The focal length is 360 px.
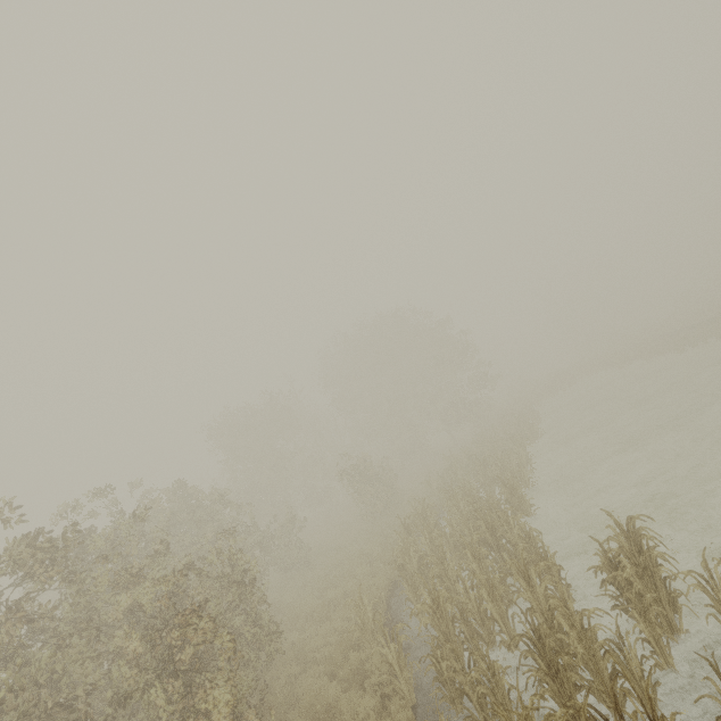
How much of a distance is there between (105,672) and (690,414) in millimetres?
22304

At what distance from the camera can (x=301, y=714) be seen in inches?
292

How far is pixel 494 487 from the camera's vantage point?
1663cm

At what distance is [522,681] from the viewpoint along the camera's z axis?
6.58 metres

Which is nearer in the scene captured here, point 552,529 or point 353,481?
point 552,529

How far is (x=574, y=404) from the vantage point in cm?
3036

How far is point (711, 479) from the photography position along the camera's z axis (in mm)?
10733

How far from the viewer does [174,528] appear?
50.7 feet

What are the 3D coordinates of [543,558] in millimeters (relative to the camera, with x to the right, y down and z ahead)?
(4002, 4368, 7959)

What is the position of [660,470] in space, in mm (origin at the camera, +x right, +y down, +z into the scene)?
(10542, 3888, 12786)

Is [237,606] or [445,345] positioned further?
[445,345]

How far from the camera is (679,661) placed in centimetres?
578

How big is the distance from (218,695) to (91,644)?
3.06 metres

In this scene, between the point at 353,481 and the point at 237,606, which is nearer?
the point at 237,606

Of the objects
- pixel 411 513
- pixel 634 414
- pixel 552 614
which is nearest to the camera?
pixel 552 614

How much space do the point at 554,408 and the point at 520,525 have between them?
26691 mm

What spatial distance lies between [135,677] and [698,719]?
339 inches

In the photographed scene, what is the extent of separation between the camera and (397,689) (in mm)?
7088

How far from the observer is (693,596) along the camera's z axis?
698 centimetres

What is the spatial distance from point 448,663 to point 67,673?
7.27m

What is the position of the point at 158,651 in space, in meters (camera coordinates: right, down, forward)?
(-3.79, 5.47, 6.81)

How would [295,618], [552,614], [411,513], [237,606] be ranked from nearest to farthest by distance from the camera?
[552,614], [237,606], [295,618], [411,513]

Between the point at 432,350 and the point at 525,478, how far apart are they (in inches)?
719
